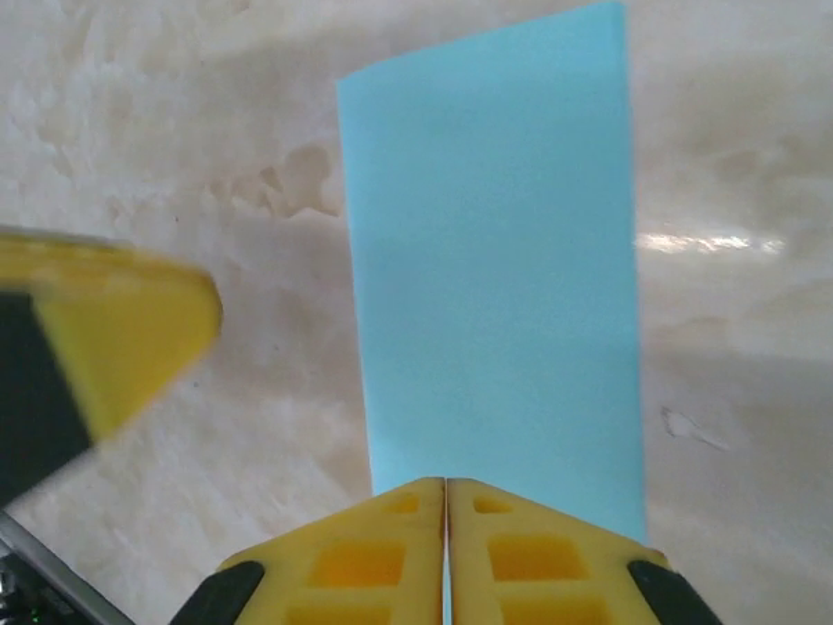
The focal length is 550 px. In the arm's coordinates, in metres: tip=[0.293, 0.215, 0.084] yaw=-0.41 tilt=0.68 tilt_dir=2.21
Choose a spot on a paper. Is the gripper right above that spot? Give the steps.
Paper: at (490, 195)
Where the gripper would land: (598, 394)
Offset right in the picture: about -0.035 m
Offset up in the picture: about 0.058 m
Picture right, in the arm's axes = (cos(yaw), sin(yaw)) = (cos(-0.41), sin(-0.41)) = (0.917, -0.399)
Picture up, in the arm's axes = (-sin(yaw), cos(yaw)) = (0.399, 0.917)
Move = offset right * picture right + offset up * picture up = -0.035 * (0.917, -0.399) + 0.058 * (0.399, 0.917) = (-0.009, 0.067) m
Target = tip + move = (0.293, 0.215) + (-0.009, 0.067) = (0.284, 0.282) m
Distance to move = sqrt((-0.009)^2 + 0.067^2) = 0.068 m
Lined up (within 0.02 m)? 0.068 >= 0.02, so no
